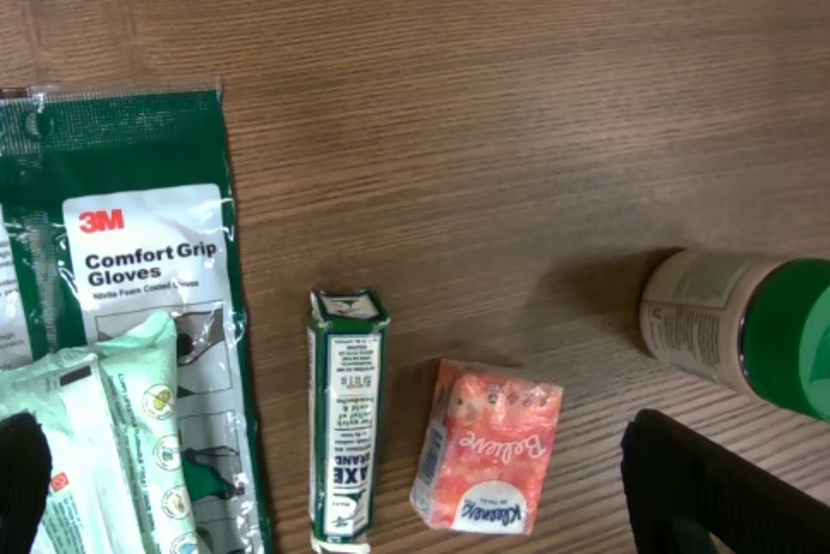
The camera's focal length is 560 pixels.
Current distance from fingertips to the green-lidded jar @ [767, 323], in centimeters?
21.8
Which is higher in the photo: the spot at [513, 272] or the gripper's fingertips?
the spot at [513, 272]
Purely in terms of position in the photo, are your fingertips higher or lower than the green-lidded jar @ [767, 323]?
lower
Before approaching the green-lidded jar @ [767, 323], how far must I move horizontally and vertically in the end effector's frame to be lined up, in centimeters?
right 17.5, then down 5.5
